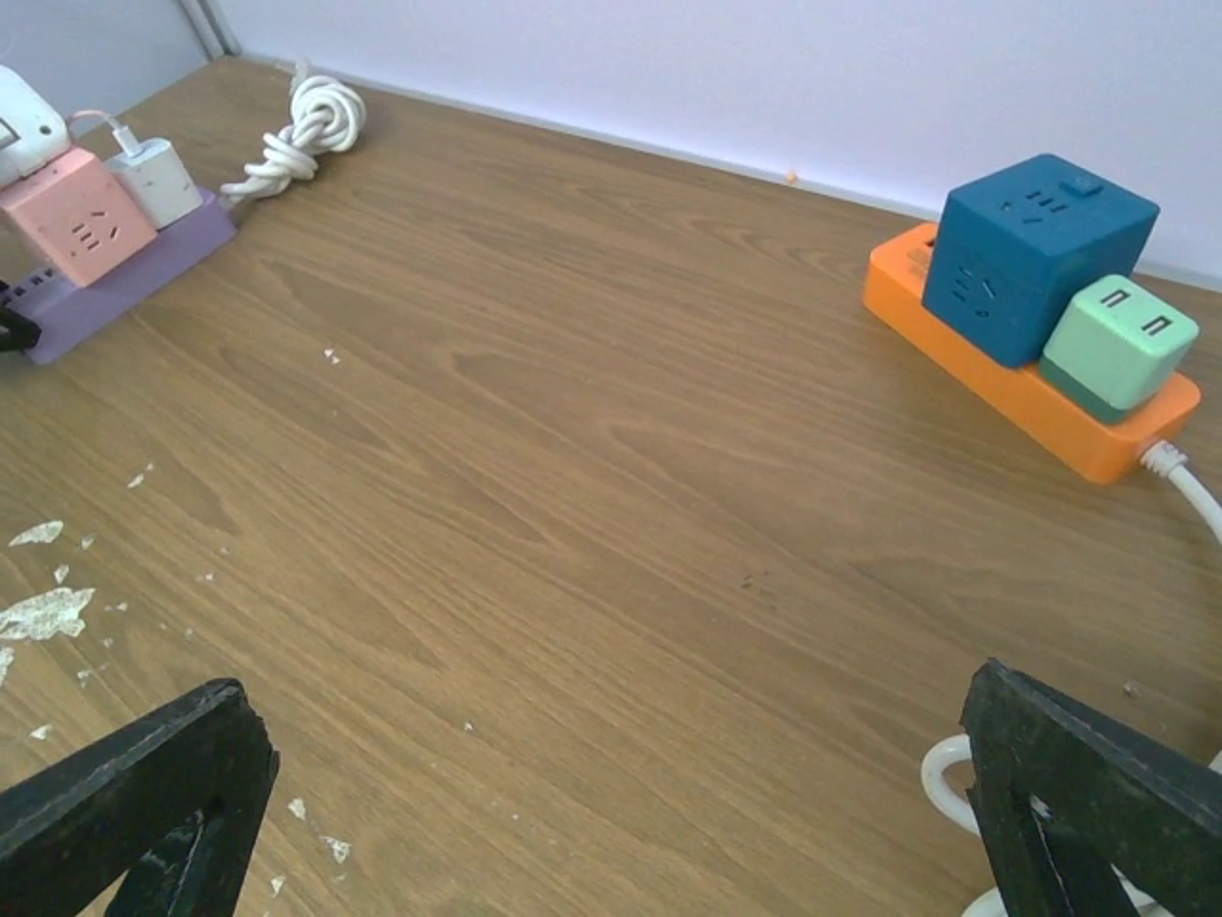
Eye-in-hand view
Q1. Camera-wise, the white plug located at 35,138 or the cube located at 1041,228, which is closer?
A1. The cube

